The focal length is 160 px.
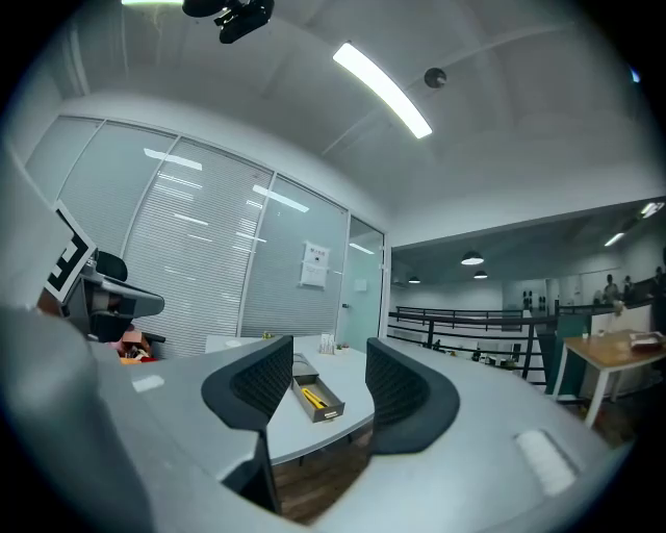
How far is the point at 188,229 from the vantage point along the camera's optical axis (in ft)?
3.226

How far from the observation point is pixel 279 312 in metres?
1.395

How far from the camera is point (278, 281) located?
4.668 feet

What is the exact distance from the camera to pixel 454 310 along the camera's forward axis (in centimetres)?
452.9

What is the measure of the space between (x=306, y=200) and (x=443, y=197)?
6.662 feet

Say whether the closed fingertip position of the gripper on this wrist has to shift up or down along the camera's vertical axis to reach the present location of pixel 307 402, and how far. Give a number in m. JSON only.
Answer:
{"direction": "down", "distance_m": 0.372}

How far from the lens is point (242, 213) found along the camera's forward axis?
1.269 m

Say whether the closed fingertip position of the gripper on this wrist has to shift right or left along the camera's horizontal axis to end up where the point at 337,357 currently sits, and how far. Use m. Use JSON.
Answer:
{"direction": "right", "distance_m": 0.044}

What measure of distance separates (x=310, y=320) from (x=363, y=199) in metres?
1.864

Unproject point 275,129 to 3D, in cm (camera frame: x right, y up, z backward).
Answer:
(-68.4, 162.5, -149.9)

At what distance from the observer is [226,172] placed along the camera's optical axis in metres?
1.179

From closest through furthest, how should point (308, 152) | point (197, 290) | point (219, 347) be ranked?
point (219, 347)
point (197, 290)
point (308, 152)

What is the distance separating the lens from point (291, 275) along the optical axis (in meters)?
1.511

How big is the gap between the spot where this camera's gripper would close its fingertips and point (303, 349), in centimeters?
106.4

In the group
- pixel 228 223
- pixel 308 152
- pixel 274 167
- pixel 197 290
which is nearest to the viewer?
pixel 197 290

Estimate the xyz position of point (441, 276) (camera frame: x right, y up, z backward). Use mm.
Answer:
(4016, -456, -5070)

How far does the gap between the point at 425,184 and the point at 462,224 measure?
0.976 metres

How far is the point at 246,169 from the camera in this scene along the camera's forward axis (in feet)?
4.254

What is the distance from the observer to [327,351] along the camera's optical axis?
98.1 centimetres

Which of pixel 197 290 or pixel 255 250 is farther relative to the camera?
pixel 255 250

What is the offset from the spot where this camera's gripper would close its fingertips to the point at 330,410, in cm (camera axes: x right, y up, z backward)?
(0.3, -39.3, -26.9)

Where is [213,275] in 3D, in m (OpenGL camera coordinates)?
(-0.944, -0.091, -1.087)

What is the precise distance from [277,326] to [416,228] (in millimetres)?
2356

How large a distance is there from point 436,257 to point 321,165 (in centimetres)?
496.9

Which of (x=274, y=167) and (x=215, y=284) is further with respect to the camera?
(x=274, y=167)

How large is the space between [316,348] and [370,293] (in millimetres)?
1381

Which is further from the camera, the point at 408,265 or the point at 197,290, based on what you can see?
the point at 408,265
